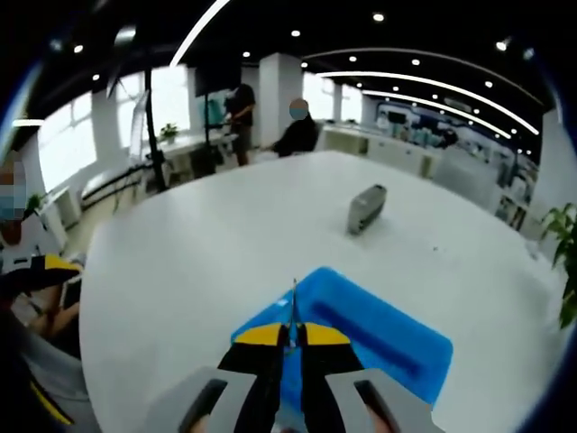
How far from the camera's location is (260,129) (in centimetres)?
358.5

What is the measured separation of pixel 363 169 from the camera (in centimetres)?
70.9

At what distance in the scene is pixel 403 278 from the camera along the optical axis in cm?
24.5

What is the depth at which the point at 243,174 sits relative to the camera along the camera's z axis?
61.3 centimetres

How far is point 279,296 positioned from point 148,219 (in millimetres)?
386

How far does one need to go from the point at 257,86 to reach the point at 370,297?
472.6 cm

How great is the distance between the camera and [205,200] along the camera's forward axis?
1.480ft

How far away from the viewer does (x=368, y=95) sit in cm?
449.2

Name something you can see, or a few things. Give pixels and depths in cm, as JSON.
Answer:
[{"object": "container", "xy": [380, 338], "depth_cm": 16.2}]

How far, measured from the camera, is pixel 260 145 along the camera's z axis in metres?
3.803

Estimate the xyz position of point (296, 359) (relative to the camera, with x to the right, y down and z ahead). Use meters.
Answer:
(0.005, 0.125, 0.154)

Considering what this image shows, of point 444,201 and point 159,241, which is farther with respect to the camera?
point 444,201

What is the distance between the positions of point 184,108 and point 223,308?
13.832 ft

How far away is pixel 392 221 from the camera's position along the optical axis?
14.91 inches

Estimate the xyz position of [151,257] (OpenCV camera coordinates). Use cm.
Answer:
(-24.4, 4.8, 26.9)

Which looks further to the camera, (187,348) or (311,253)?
(311,253)

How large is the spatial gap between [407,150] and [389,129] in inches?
116.18

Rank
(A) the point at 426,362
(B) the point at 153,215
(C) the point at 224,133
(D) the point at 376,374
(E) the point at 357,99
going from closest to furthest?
(D) the point at 376,374 < (A) the point at 426,362 < (B) the point at 153,215 < (C) the point at 224,133 < (E) the point at 357,99
